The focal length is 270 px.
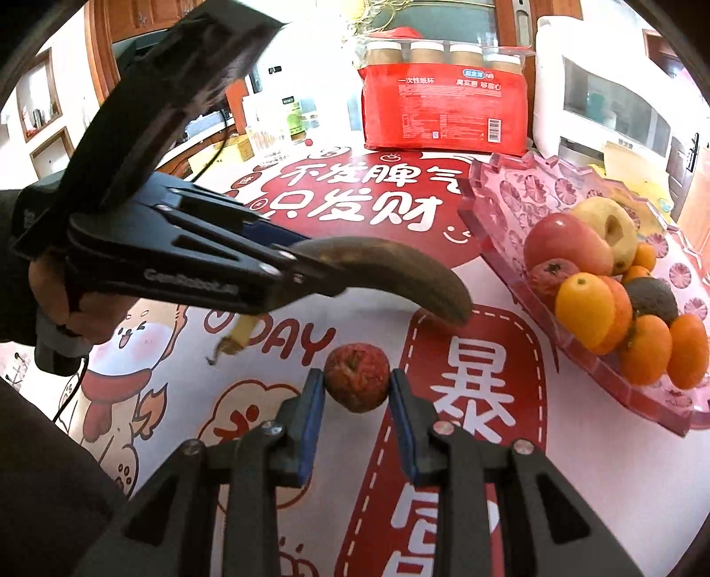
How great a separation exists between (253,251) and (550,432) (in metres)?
0.18

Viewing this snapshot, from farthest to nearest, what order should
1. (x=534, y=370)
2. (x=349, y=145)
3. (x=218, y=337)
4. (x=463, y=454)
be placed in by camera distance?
1. (x=349, y=145)
2. (x=218, y=337)
3. (x=534, y=370)
4. (x=463, y=454)

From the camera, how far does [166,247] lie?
0.07 meters

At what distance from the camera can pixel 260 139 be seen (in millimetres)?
411

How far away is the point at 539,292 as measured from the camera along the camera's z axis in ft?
0.38

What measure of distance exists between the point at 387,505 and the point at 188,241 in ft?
0.47

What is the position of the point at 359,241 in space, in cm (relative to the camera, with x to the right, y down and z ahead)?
(0.2, -3.9, 16.0)

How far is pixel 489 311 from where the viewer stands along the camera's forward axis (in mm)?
174

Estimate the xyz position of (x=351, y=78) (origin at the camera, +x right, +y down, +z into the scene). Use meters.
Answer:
(-0.010, -0.506, 0.447)

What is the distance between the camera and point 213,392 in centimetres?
16.0

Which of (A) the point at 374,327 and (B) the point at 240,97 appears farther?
(B) the point at 240,97

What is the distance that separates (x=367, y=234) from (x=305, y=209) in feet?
0.31

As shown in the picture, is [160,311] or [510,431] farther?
[160,311]

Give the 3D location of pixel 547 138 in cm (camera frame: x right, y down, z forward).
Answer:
(31.0, -27.2, 29.4)

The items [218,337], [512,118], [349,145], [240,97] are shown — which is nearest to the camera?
[218,337]

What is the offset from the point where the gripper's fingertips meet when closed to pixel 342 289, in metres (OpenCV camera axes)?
(-0.009, -0.046, 0.032)

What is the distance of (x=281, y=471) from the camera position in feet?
0.21

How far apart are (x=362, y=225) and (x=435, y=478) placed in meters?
0.23

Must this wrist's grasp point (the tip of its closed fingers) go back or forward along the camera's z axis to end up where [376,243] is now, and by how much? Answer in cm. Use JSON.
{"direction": "forward", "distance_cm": 3.0}

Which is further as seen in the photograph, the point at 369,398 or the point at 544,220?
the point at 544,220

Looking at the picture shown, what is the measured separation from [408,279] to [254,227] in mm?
98

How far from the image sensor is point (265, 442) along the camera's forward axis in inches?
2.68

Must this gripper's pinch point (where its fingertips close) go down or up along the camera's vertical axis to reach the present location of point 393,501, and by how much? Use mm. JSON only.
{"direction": "down", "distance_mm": 61}

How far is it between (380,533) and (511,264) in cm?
14.3

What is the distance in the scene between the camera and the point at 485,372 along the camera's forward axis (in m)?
0.15

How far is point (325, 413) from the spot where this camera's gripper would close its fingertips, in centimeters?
3.5

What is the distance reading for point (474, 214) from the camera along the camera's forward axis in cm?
12.9
